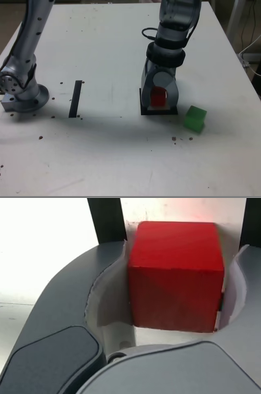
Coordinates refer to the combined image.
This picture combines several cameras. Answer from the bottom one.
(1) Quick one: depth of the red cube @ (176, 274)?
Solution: 10.8 centimetres
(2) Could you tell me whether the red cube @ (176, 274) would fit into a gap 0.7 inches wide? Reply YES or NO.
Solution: NO
